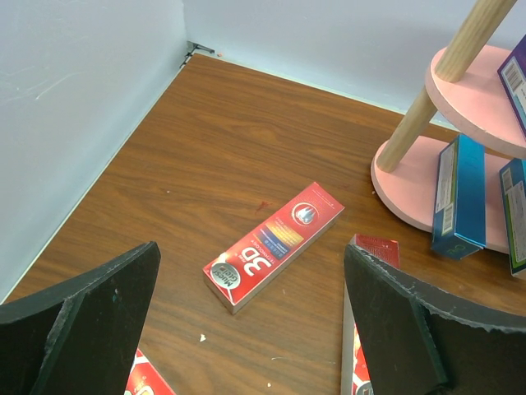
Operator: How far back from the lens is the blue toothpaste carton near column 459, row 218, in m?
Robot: Close to 0.395 m.
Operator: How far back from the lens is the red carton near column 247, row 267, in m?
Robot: Close to 0.368 m.
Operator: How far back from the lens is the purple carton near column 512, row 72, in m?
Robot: Close to 0.345 m.
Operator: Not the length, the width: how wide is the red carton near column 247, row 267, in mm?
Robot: 59 mm wide.
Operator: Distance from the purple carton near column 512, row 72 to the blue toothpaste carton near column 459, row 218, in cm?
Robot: I get 17.2 cm.
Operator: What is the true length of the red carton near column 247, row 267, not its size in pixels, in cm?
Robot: It's 19.4 cm long.
